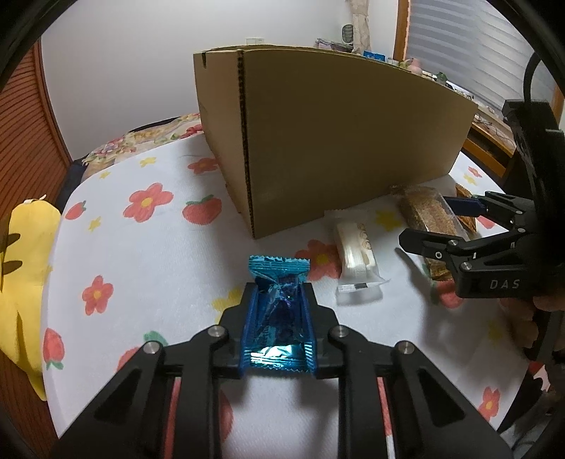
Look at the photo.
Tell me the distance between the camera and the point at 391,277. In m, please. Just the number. 0.139
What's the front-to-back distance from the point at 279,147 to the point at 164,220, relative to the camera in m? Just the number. 0.062
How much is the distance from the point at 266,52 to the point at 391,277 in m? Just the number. 0.153
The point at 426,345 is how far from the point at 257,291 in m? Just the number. 0.115
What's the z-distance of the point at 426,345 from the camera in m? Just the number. 0.104
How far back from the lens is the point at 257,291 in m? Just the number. 0.110
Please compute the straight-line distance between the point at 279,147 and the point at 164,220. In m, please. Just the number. 0.122
